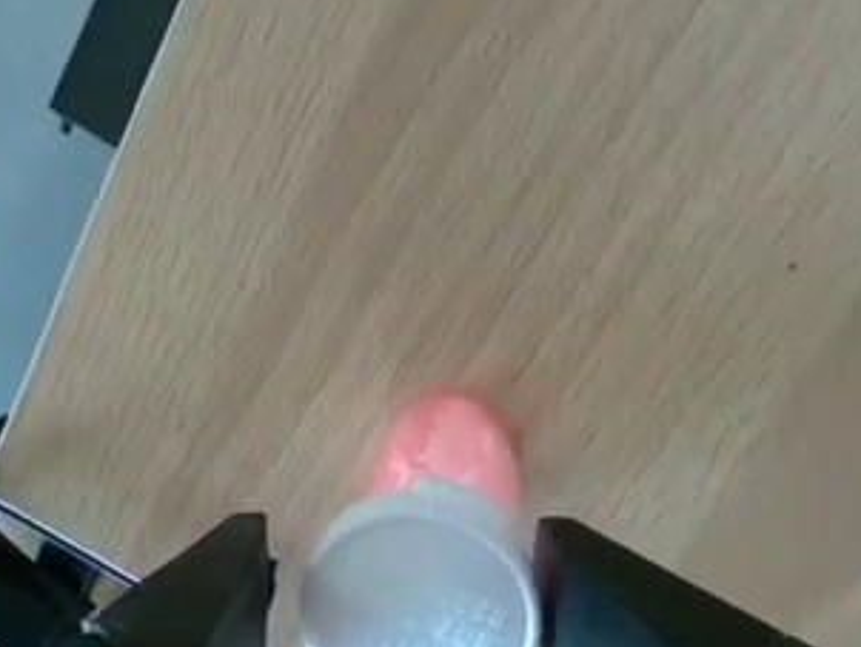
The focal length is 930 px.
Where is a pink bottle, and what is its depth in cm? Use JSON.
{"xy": [420, 565], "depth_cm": 10.2}
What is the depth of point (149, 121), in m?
0.153
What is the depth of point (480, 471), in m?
0.149
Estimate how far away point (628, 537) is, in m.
0.155
